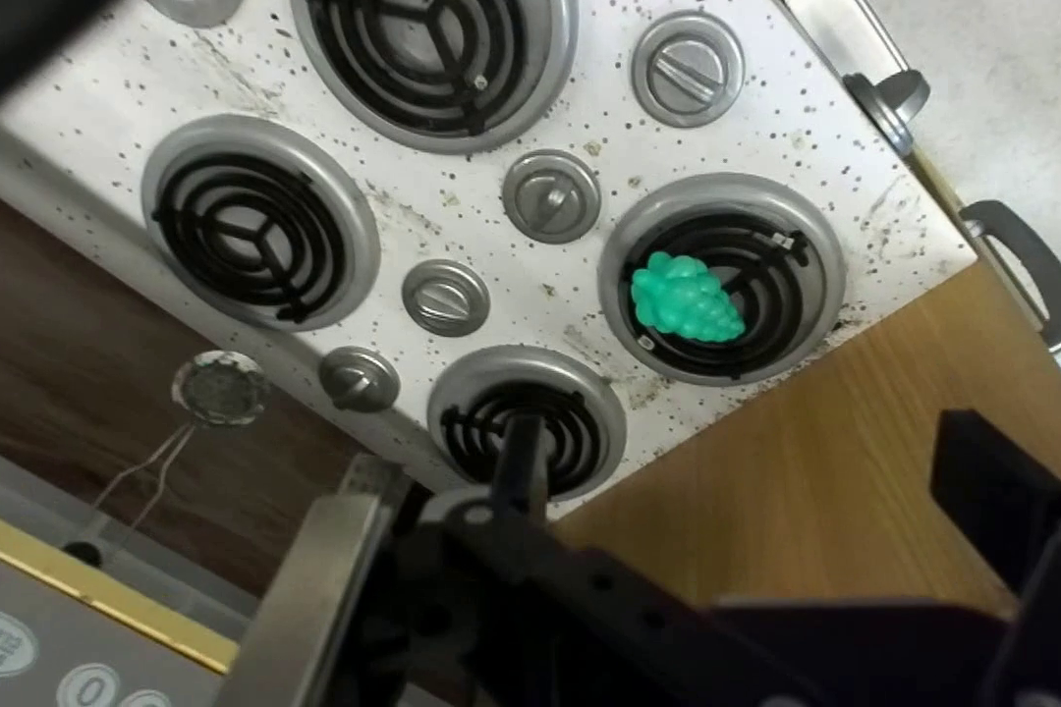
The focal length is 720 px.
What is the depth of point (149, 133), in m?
0.393
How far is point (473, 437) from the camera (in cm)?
47.5
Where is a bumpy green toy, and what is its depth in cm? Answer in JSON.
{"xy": [686, 298], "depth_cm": 34.3}
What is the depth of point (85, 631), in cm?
20.9
